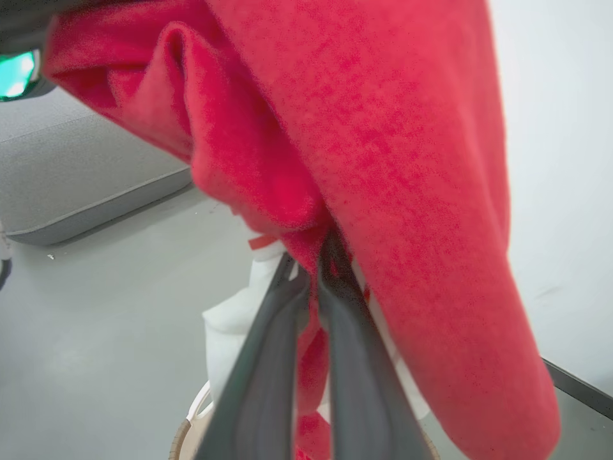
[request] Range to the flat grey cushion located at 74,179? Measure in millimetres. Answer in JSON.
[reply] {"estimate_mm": 575}
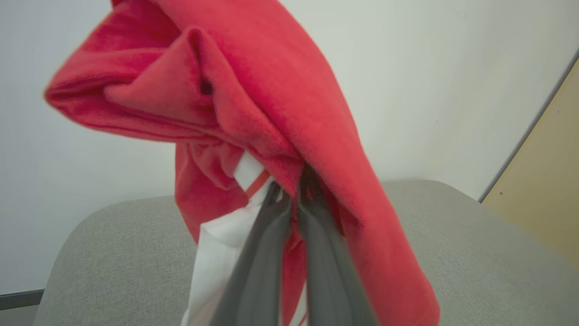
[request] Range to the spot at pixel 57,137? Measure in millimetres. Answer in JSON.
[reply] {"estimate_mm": 359}
